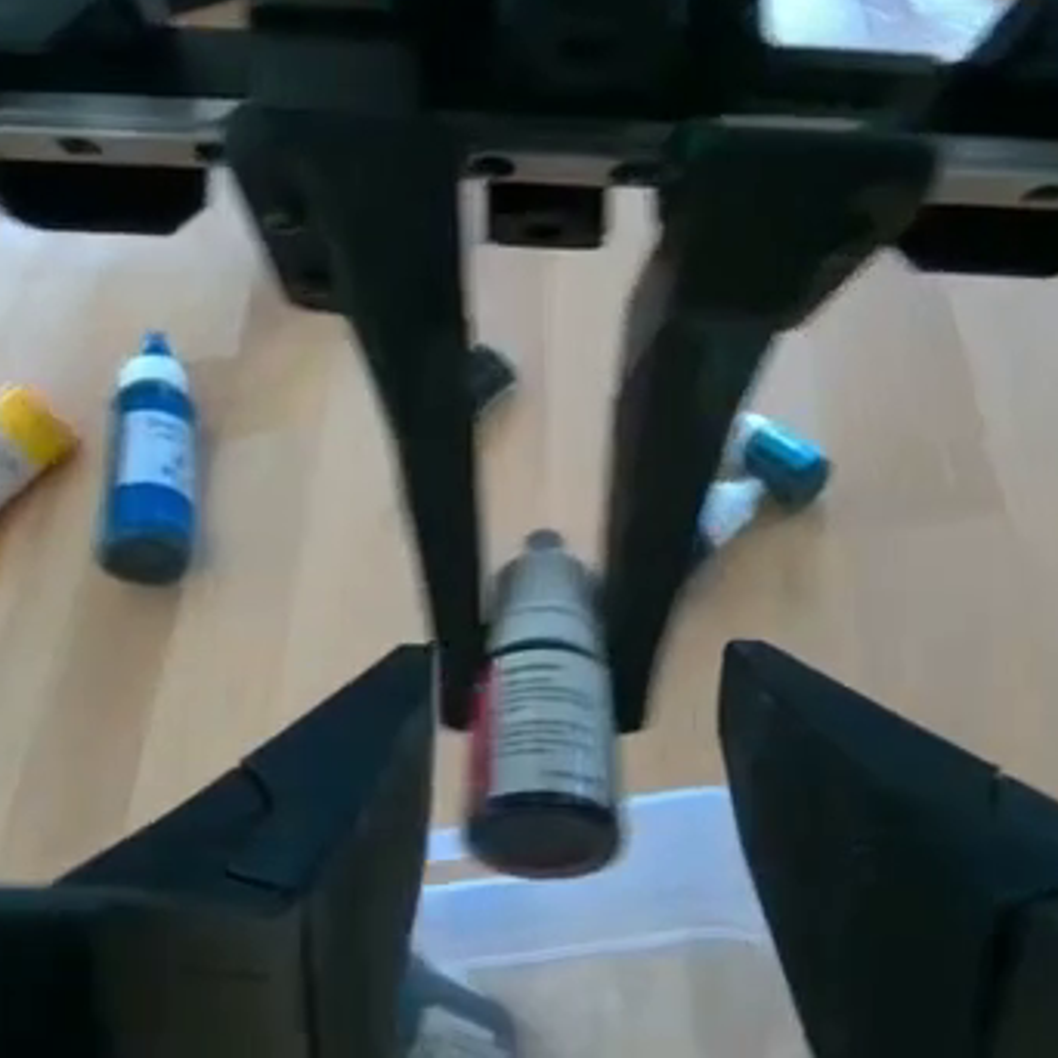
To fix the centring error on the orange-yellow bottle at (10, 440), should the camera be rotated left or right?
left
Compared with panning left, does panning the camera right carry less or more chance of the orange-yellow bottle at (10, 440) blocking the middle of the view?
less
